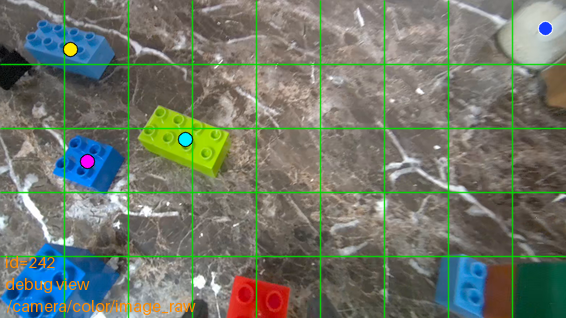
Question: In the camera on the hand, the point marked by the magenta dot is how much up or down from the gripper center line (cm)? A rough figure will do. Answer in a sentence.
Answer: To line the gripper up with the point marked by the magenta dot in its own frame, it must move 1 cm up.

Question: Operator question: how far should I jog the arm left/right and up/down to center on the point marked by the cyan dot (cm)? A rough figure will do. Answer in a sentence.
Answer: Aligning the claw with the point marked by the cyan dot in the gripper's own frame takes 6 cm left and 2 cm up.

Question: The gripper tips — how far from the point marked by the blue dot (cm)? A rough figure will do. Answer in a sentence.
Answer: The separation between the fingertips and the point marked by the blue dot measures 34 cm.

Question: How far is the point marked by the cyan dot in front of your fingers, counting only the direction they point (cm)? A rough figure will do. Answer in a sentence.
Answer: The approach-axis offset between the TCP and the point marked by the cyan dot is 11 cm.

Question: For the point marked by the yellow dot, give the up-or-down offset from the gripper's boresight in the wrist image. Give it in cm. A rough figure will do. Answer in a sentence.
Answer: In gripper coordinates, the vertical delta from the gripper's pointing axis to the point marked by the yellow dot is 8 cm up.

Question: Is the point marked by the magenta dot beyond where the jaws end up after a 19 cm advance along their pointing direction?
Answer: No

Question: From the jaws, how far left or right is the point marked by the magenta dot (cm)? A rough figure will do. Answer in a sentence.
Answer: The sideways correction needed to align the end effector with the point marked by the magenta dot is 13 cm left.

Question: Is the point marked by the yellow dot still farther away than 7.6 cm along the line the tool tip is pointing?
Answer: Yes

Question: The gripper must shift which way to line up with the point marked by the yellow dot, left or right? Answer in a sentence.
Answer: The point marked by the yellow dot lies to the gripper's left.

